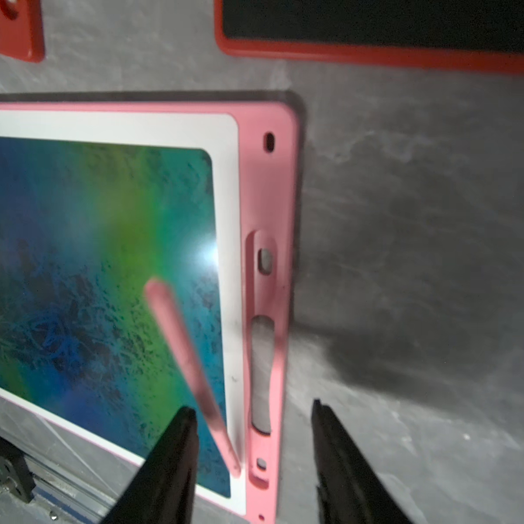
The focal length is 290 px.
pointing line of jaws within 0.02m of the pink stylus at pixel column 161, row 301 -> No.
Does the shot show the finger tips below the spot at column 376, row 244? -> Yes.
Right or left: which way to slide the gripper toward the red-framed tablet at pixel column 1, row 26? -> Left.
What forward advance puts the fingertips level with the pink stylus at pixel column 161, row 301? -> About 3.6cm.
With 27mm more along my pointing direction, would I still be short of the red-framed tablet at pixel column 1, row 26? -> Yes.
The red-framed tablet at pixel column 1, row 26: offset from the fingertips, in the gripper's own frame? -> Left 7.7cm, up 10.8cm, forward 5.2cm.
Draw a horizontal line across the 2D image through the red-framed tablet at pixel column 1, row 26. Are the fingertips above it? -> No.
